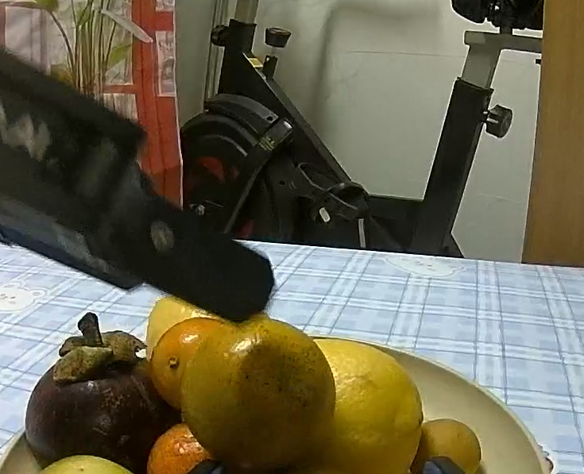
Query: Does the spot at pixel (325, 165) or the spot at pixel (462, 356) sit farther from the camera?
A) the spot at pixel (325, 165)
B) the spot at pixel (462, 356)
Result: A)
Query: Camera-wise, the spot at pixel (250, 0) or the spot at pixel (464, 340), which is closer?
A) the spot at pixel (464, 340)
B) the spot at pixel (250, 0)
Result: A)
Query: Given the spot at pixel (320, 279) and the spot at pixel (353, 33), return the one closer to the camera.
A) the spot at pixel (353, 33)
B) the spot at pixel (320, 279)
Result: B)
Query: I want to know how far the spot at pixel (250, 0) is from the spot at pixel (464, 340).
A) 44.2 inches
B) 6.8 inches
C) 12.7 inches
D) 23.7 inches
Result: A)
